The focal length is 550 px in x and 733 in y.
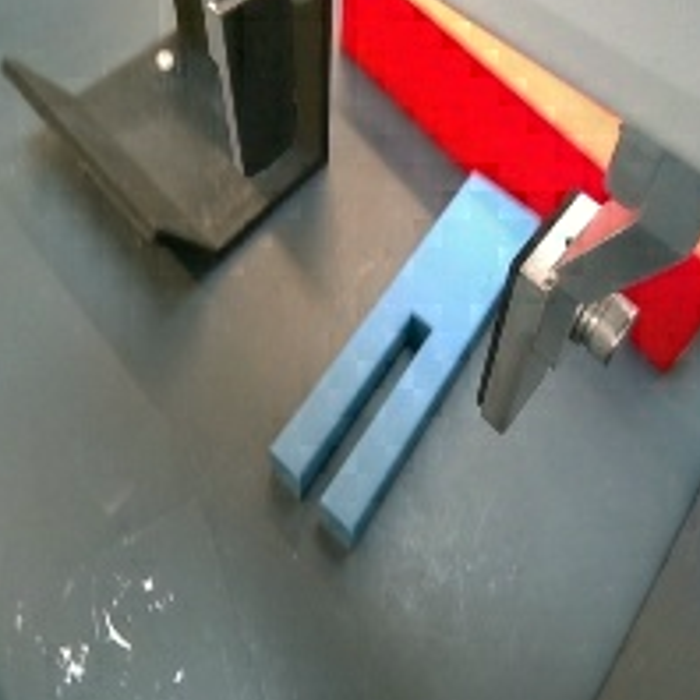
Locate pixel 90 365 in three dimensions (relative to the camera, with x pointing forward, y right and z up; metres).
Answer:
(0.235, -0.112, -0.005)

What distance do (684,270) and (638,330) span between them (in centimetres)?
3.4

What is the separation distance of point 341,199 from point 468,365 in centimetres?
9.4

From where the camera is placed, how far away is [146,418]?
0.742 ft

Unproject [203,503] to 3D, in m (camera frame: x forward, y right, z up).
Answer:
(0.212, -0.057, -0.045)

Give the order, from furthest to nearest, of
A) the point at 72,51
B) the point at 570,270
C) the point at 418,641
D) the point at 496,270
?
the point at 72,51
the point at 496,270
the point at 418,641
the point at 570,270

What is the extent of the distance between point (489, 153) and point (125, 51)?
219 millimetres

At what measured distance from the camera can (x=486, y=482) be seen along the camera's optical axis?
0.222 m

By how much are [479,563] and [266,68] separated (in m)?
0.150

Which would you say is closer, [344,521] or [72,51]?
[344,521]

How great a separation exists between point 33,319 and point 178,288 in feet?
0.210

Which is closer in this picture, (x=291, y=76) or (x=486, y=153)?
(x=291, y=76)

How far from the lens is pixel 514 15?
0.073 metres

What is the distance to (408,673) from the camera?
0.190 metres

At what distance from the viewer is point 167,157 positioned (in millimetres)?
282

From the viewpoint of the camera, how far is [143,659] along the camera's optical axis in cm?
18.7

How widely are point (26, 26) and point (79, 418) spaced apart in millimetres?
220

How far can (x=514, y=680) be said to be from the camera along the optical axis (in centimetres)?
19.0

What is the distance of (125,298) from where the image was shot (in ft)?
0.825

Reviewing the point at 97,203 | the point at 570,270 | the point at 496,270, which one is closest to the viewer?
the point at 570,270

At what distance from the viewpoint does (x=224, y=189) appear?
274 millimetres

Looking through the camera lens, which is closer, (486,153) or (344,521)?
(344,521)

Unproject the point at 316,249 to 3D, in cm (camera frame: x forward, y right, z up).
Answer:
(27.0, -1.6, 3.7)
